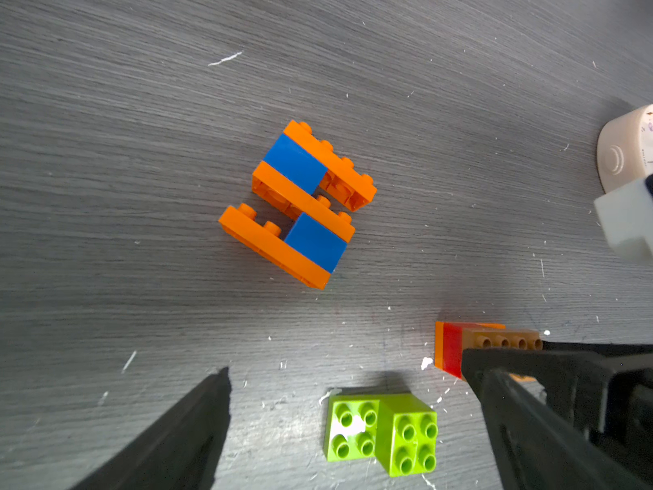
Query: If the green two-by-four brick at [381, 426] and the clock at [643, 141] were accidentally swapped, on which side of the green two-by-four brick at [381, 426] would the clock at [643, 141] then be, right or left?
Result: left
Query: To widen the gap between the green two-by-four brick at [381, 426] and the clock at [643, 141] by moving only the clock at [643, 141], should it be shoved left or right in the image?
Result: right
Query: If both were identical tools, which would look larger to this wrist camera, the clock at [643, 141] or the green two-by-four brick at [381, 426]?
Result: the green two-by-four brick
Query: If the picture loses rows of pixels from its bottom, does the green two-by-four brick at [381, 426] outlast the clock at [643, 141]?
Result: no
